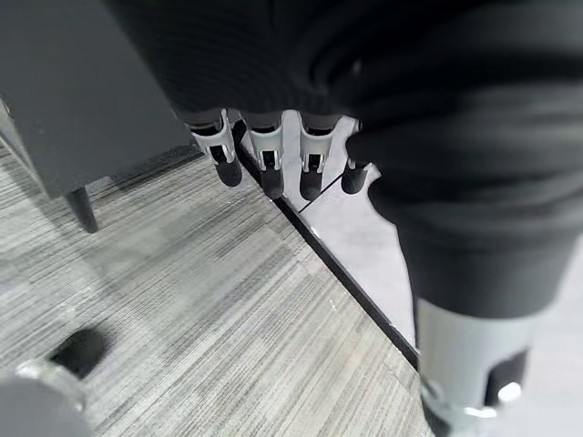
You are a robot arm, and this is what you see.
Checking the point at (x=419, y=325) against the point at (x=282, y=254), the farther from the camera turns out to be the point at (x=282, y=254).
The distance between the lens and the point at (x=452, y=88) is 5.0 cm.
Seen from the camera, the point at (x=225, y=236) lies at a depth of 66.5 cm.
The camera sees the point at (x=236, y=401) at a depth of 54.9 cm.
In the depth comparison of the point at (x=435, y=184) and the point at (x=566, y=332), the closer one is the point at (x=435, y=184).
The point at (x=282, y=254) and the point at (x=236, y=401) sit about 33.7 cm from each other.
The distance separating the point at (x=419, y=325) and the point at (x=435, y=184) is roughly 5.7 cm.
